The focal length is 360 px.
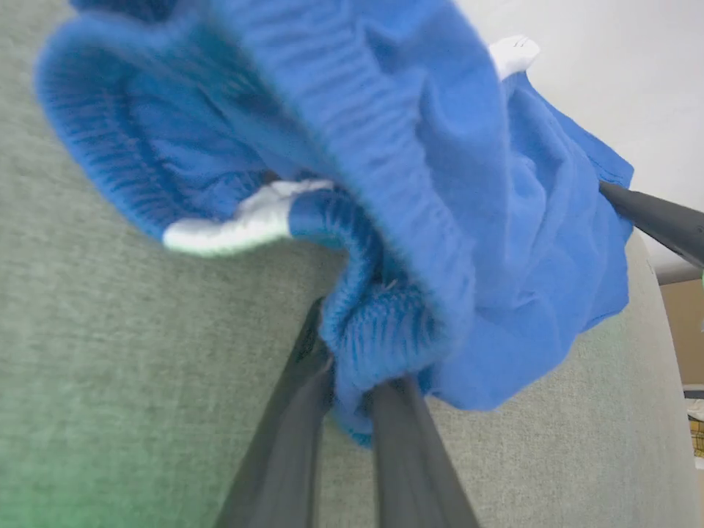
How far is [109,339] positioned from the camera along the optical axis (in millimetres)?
73

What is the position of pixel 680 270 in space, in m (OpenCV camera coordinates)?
(0.832, 0.018, 0.876)

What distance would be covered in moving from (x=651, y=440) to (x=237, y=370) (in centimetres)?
32.2

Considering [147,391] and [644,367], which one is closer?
[147,391]

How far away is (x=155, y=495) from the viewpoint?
0.073 meters

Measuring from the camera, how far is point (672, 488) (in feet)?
0.921

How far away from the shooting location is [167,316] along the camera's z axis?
0.265 feet

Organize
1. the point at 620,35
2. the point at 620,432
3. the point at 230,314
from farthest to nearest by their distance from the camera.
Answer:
the point at 620,35
the point at 620,432
the point at 230,314

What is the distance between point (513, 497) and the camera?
0.140 metres

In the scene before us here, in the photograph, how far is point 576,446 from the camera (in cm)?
17.8

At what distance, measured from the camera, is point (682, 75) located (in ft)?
1.314

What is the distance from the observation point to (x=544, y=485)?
0.509 feet

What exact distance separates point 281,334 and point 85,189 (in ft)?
0.179

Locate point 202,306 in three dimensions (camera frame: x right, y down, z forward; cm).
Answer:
(-3.5, 1.0, 8.5)

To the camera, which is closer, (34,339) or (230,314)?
(34,339)

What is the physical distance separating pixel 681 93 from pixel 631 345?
0.374 m

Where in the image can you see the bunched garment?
[419,242]
